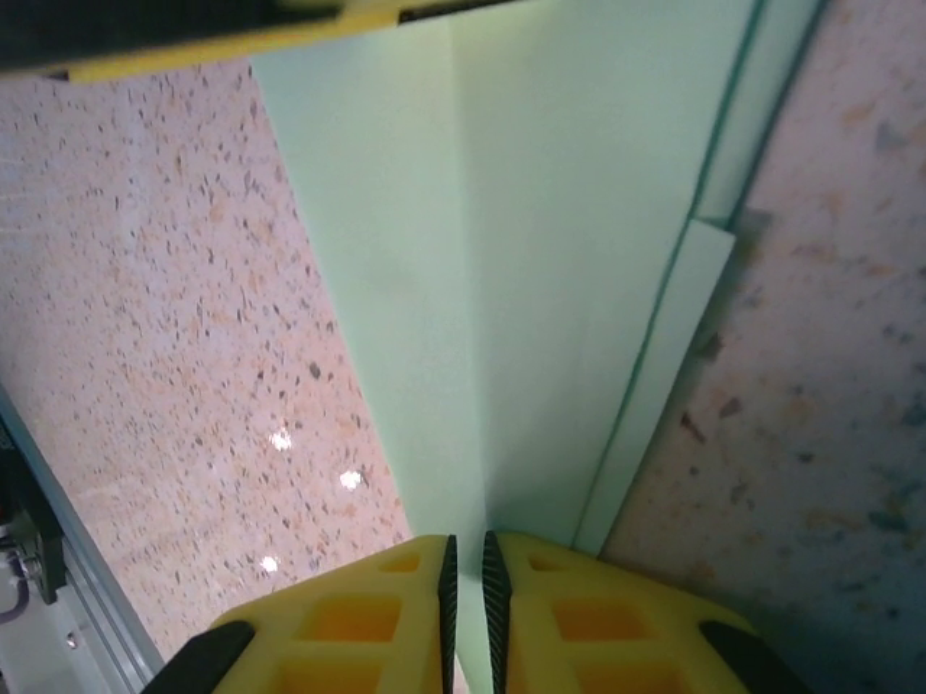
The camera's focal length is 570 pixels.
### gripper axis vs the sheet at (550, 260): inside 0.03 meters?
no

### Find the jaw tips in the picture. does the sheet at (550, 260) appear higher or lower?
higher

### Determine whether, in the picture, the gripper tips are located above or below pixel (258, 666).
above

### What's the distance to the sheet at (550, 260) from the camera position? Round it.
0.07 meters

